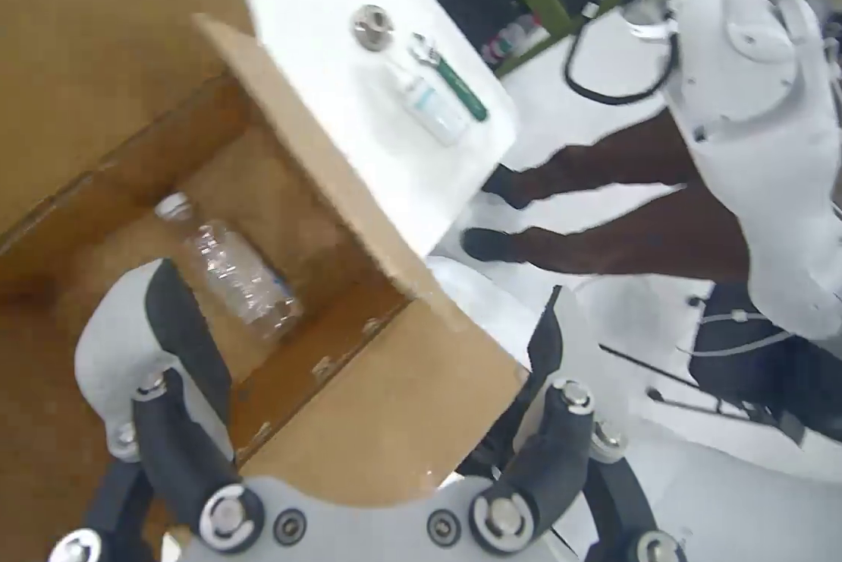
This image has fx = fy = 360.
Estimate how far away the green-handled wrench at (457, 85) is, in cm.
50.8
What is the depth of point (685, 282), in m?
1.67
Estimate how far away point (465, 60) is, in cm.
52.0
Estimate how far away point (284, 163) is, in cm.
41.0
